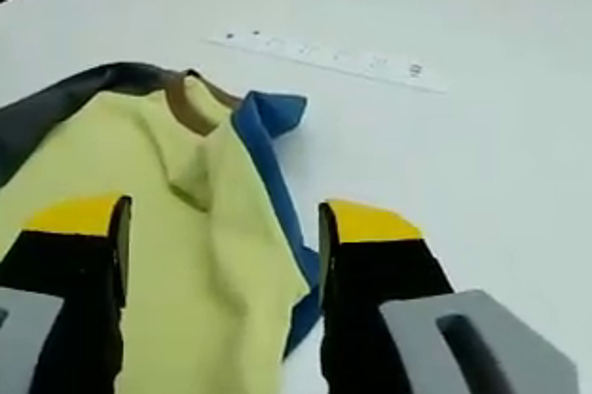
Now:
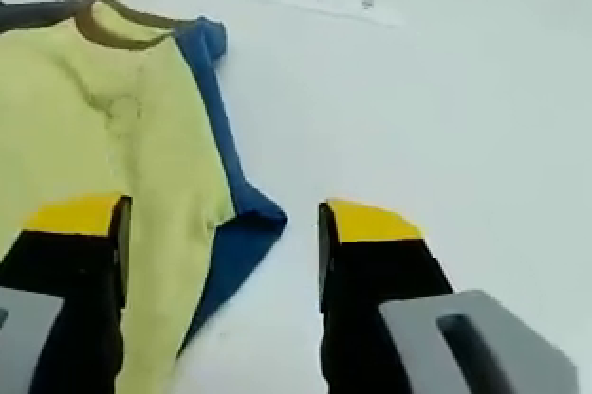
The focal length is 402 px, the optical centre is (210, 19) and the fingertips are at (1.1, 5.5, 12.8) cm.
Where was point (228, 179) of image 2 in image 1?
[295, 257]
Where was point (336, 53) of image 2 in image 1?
[389, 119]
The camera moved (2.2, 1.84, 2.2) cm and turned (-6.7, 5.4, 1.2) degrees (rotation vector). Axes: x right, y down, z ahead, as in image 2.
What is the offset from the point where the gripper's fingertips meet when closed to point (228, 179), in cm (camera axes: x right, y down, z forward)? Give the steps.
Match in image 1: (295, 257)
Lens distortion: too large to triangulate
Depth ≈ 21.5 cm
Right of the camera ≈ 1.0 cm
Down from the camera ≈ 9.1 cm
Offset = (right, down, depth) - fingertips = (1.0, 9.1, 21.5) - (1.1, 5.5, 12.8) = (-0.1, 3.6, 8.7) cm
If I closed now, would that point be between the fingertips? no
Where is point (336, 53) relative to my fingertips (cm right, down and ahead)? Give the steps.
Match in image 1: (389, 119)
Lens distortion: too large to triangulate
Depth ≈ 32.7 cm
Right of the camera ≈ 10.7 cm
Down from the camera ≈ 2.9 cm
Offset = (right, down, depth) - fingertips = (10.7, 2.9, 32.7) - (1.1, 5.5, 12.8) = (9.6, -2.6, 19.9) cm
If I closed now, would that point be between the fingertips? no
